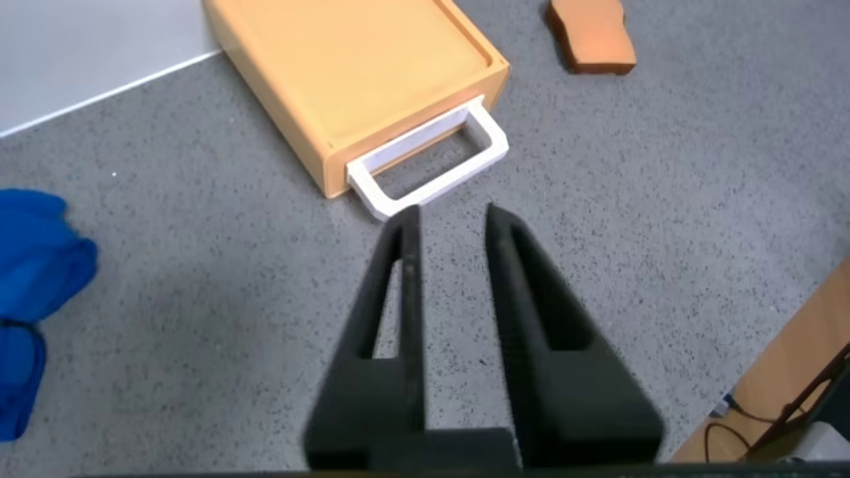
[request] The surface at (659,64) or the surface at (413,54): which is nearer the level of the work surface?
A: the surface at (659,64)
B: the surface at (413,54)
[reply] A
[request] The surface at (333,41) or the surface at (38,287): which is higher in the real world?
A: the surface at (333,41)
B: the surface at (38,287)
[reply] A
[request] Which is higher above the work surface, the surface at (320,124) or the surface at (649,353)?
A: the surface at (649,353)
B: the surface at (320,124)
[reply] B
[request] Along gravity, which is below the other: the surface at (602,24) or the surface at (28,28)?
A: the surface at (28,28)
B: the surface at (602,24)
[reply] B
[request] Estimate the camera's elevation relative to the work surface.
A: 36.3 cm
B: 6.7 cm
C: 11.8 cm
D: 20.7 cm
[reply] A
